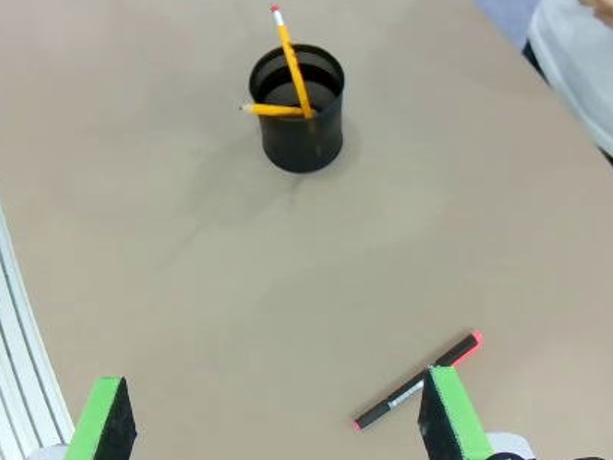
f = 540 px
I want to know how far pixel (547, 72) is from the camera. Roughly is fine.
about 69 cm
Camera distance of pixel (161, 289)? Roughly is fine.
about 50 cm
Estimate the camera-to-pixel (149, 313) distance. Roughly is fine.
about 49 cm
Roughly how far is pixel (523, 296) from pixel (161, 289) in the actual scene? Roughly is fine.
about 34 cm
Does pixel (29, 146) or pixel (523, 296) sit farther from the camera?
pixel (29, 146)
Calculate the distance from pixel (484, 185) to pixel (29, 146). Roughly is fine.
about 50 cm
